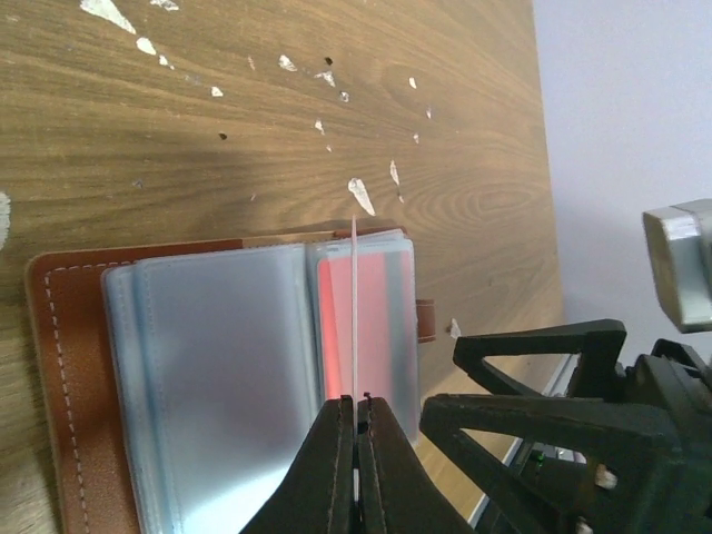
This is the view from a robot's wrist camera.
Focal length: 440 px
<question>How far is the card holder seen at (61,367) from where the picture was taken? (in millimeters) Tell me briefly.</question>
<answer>Along the camera's viewing axis, the card holder seen at (61,367) is 95 millimetres out.</answer>
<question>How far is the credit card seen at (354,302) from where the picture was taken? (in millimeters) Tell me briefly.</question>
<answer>Along the camera's viewing axis, the credit card seen at (354,302) is 158 millimetres out.</answer>
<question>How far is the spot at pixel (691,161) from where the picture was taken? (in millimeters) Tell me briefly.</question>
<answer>Along the camera's viewing axis, the spot at pixel (691,161) is 480 millimetres out.</answer>
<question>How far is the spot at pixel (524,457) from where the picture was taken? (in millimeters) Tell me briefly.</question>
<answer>Along the camera's viewing axis, the spot at pixel (524,457) is 350 millimetres out.</answer>
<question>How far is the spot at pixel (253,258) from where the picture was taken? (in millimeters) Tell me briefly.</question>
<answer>Along the camera's viewing axis, the spot at pixel (253,258) is 133 millimetres out.</answer>
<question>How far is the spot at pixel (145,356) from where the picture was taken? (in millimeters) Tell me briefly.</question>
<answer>Along the camera's viewing axis, the spot at pixel (145,356) is 104 millimetres out.</answer>
